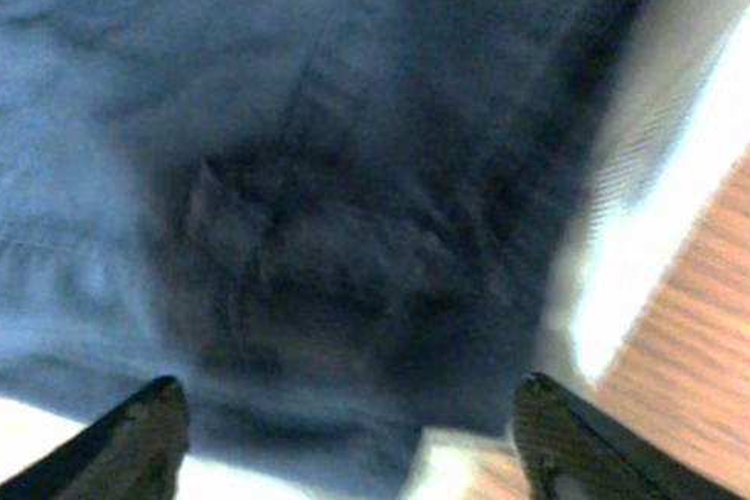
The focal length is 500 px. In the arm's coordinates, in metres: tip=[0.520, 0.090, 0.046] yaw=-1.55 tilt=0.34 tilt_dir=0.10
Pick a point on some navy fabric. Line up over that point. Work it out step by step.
Navy fabric: at (80, 71)
Going straight down, the gripper lands at: (354, 321)
Offset right in the picture ≈ -0.080 m
Offset up in the picture ≈ 0.071 m
Picture right, in the arm's axes = (cos(yaw), sin(yaw)) = (cos(-1.55), sin(-1.55)) = (0.021, -1.000)
Picture up, in the arm's axes = (-sin(yaw), cos(yaw)) = (1.000, 0.021)
Move = offset right × picture right + offset up × picture up = -0.080 × (0.021, -1.000) + 0.071 × (1.000, 0.021) = (0.069, 0.081) m
New position = tip + move = (0.520, 0.090) + (0.069, 0.081) = (0.589, 0.171) m
Distance to move = √(0.069² + 0.081²) = 0.106 m
Lined up to begin with (within 0.02 m)? 0.106 ≥ 0.02, so no
